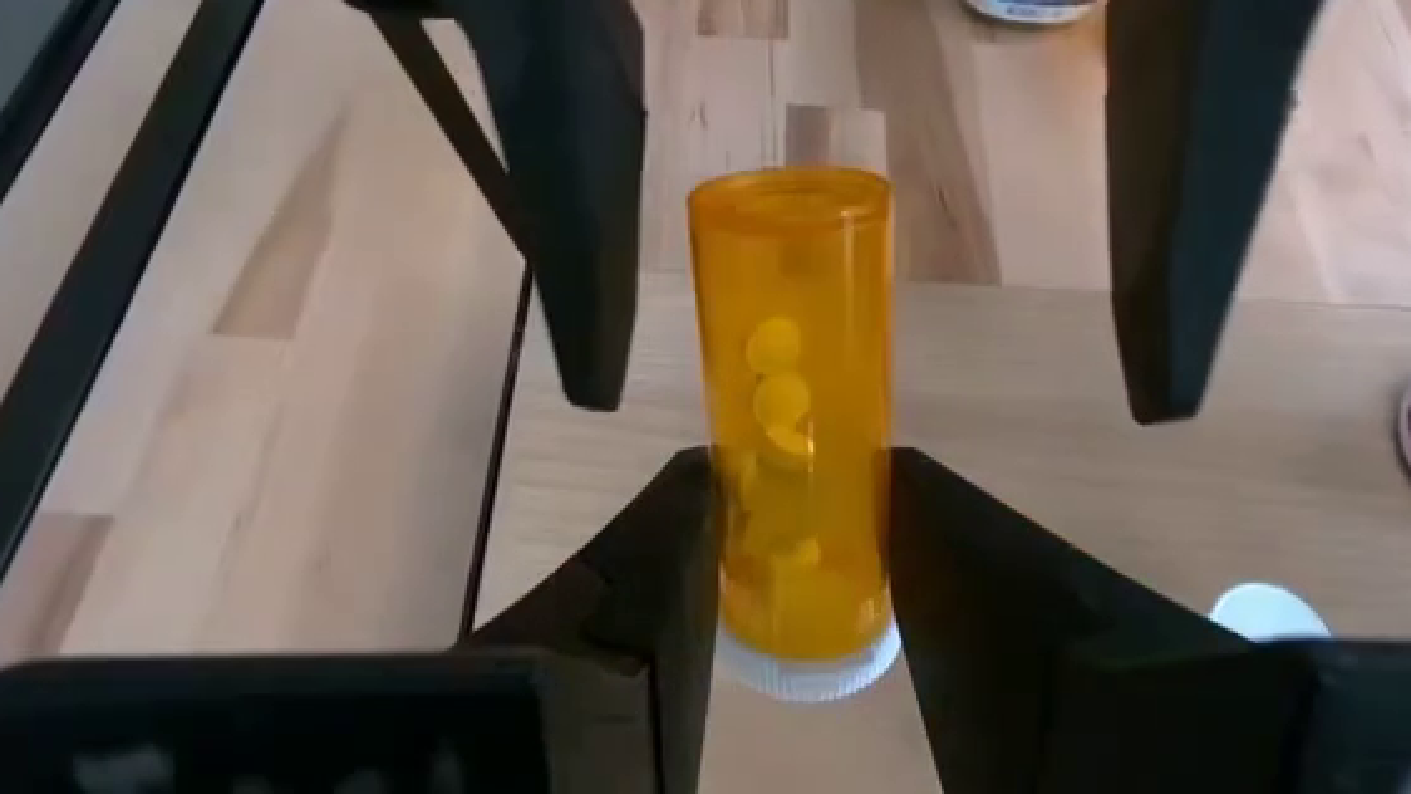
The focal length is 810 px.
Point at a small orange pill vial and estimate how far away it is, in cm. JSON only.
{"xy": [789, 403], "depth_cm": 9.2}
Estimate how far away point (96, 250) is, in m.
0.30
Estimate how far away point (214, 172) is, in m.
0.33
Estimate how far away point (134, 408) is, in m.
0.28
